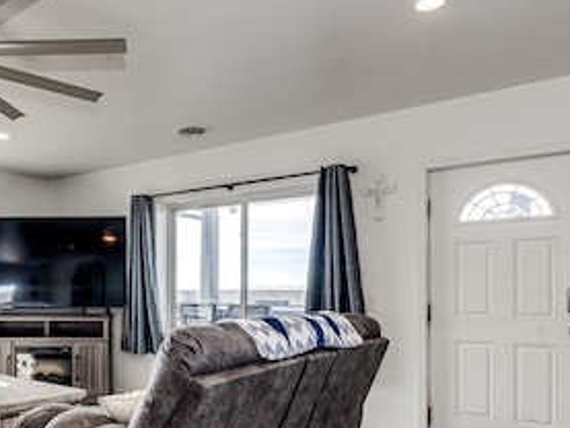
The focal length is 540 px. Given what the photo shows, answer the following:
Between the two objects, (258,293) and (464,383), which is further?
(258,293)

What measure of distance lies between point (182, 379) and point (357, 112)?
292 centimetres

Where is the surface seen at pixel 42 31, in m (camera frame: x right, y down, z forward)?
(-1.17, -0.86, 2.53)

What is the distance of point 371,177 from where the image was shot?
164 inches

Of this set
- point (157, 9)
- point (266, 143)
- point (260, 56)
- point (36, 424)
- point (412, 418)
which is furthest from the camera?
point (266, 143)

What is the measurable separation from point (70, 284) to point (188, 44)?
10.1 ft

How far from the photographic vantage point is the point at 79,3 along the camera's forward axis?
236 centimetres

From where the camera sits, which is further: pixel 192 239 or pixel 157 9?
pixel 192 239

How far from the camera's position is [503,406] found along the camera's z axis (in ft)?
12.1

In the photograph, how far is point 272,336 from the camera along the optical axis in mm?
2065

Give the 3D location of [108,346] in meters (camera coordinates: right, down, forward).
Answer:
(-1.73, 1.29, 4.89)

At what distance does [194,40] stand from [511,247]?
2372mm

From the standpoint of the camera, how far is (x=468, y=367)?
3.79 m

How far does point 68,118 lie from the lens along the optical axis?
3.82m

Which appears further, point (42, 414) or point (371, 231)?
point (371, 231)

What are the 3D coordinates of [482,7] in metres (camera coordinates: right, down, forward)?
(0.82, -0.88, 2.78)

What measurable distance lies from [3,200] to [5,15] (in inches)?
144

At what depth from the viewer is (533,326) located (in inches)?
144

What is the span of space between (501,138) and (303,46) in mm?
1535

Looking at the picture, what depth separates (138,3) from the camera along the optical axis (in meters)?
2.44

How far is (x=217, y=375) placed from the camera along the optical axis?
5.58ft

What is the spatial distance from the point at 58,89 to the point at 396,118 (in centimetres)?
250

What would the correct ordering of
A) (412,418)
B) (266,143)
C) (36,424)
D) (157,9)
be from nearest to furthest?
(36,424)
(157,9)
(412,418)
(266,143)
